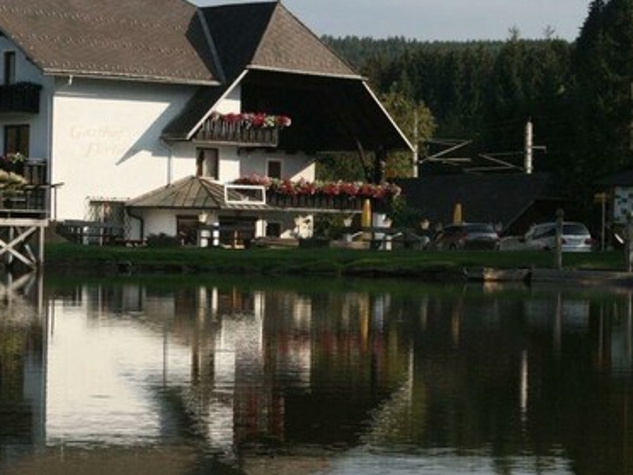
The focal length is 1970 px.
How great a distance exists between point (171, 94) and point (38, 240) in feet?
70.0

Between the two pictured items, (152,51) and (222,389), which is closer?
(222,389)

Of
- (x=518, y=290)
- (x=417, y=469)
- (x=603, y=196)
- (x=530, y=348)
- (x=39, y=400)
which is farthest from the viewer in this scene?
(x=603, y=196)

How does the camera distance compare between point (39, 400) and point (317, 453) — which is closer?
point (317, 453)

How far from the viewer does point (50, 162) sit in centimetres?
7570

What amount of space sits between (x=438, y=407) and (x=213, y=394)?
248 centimetres

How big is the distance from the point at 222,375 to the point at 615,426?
5.81 meters

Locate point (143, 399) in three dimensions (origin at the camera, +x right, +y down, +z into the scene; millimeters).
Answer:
(-1778, 1665, 20288)

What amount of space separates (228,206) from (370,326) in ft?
140

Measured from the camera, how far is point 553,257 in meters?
60.3

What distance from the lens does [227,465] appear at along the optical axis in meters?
15.8

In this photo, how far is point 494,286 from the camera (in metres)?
52.8

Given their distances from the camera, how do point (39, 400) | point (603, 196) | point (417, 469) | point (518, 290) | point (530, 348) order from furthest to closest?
point (603, 196), point (518, 290), point (530, 348), point (39, 400), point (417, 469)

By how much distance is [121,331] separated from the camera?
99.8 ft

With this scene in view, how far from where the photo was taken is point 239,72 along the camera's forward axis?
79095 millimetres

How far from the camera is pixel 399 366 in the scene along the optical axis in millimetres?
25011

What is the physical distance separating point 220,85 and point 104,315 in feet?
149

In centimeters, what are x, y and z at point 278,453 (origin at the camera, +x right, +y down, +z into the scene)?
(-32, 181, 1657)

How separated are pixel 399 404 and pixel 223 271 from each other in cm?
3911

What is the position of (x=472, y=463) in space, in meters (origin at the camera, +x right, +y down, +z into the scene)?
(1.28, 1.86, 16.27)

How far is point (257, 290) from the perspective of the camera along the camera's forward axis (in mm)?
47239

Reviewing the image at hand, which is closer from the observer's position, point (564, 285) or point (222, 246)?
point (564, 285)

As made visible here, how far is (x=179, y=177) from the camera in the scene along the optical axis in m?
79.2
